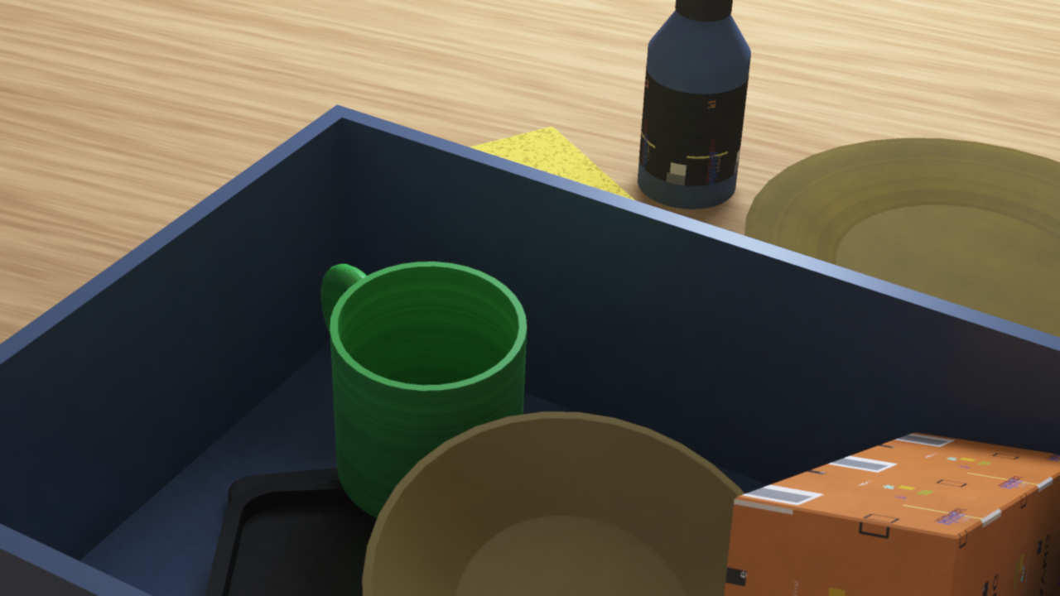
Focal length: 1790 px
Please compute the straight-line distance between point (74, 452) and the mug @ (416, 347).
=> 5.8 inches
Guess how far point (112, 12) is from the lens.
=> 45.5 inches
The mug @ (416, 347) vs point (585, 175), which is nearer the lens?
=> the mug @ (416, 347)
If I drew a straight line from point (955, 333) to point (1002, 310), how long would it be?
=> 8.5 inches
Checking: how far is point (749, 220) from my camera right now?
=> 37.1 inches
